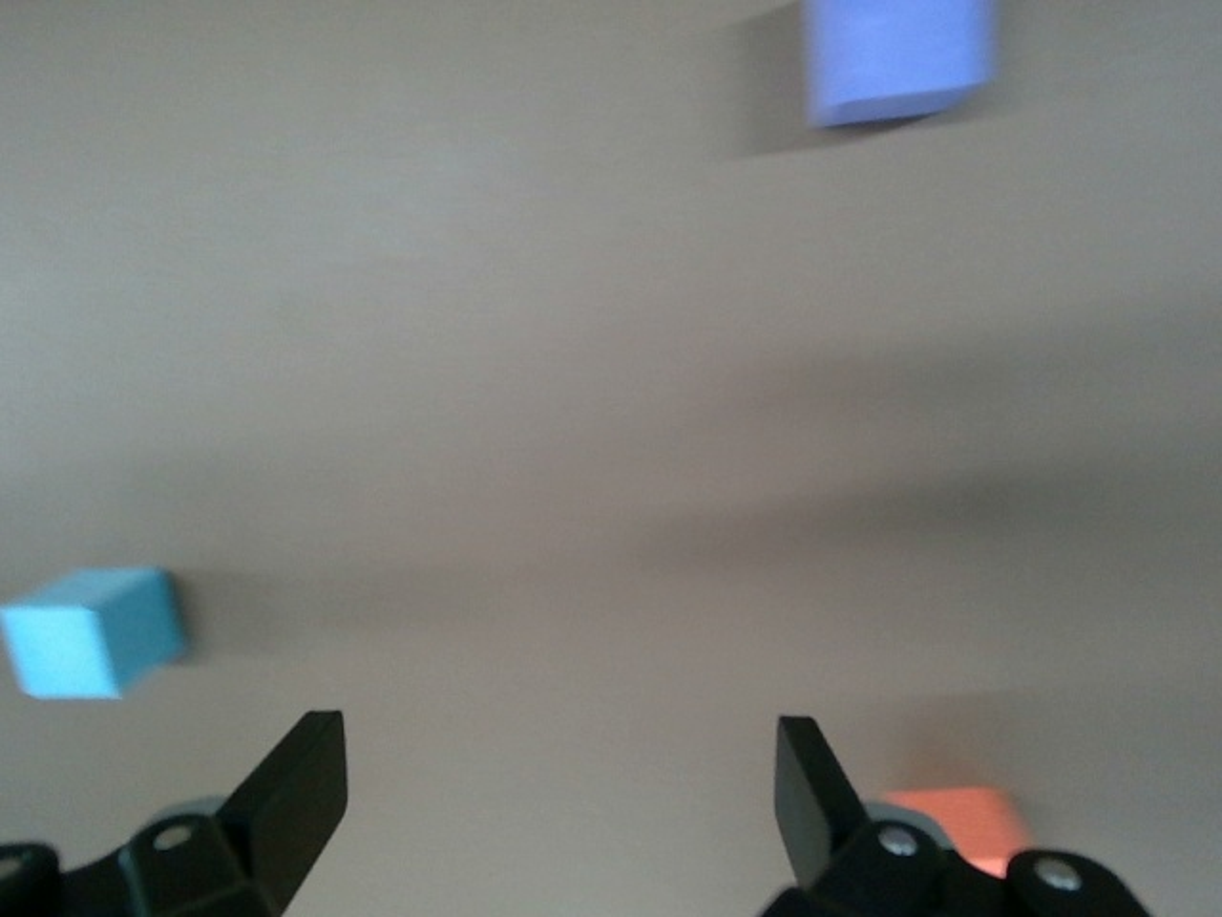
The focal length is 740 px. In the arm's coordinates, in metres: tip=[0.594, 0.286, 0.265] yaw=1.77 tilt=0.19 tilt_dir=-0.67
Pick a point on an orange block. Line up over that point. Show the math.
Orange block: at (978, 816)
Going straight down, the gripper lands at: (659, 455)
Offset right in the picture ≈ 0.190 m
Offset up in the picture ≈ -0.214 m
Picture right, in the arm's axes = (cos(yaw), sin(yaw)) = (cos(1.77), sin(1.77)) = (-0.198, 0.980)
Picture up, in the arm's axes = (-sin(yaw), cos(yaw)) = (-0.980, -0.198)
Move = offset right * picture right + offset up * picture up = 0.190 * (-0.198, 0.980) + (-0.214) * (-0.980, -0.198) = (0.172, 0.229) m
New position = tip + move = (0.594, 0.286) + (0.172, 0.229) = (0.766, 0.515) m
Distance to move = sqrt(0.172^2 + 0.229^2) = 0.286 m
Lined up to begin with (within 0.02 m)? 0.286 >= 0.02, so no
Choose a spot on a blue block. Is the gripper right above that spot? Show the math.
Blue block: at (96, 629)
Going straight down, the gripper lands at: (659, 455)
Offset right in the picture ≈ -0.327 m
Offset up in the picture ≈ -0.096 m
Picture right, in the arm's axes = (cos(yaw), sin(yaw)) = (cos(1.77), sin(1.77)) = (-0.198, 0.980)
Picture up, in the arm's axes = (-sin(yaw), cos(yaw)) = (-0.980, -0.198)
Move = offset right * picture right + offset up * picture up = -0.327 * (-0.198, 0.980) + (-0.096) * (-0.980, -0.198) = (0.159, -0.301) m
New position = tip + move = (0.594, 0.286) + (0.159, -0.301) = (0.753, -0.015) m
Distance to move = sqrt(0.159^2 + (-0.301)^2) = 0.340 m
Lined up (within 0.02 m)? 0.340 >= 0.02, so no
